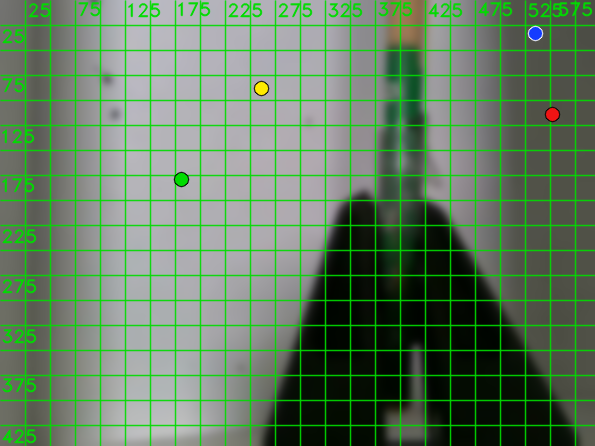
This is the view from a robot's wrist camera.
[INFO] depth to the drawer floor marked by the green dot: 214 mm
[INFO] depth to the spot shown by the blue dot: 224 mm
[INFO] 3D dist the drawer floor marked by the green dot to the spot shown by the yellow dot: 53 mm
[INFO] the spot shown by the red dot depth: 223 mm
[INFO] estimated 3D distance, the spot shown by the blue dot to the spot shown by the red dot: 41 mm
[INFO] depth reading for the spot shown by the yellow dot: 216 mm
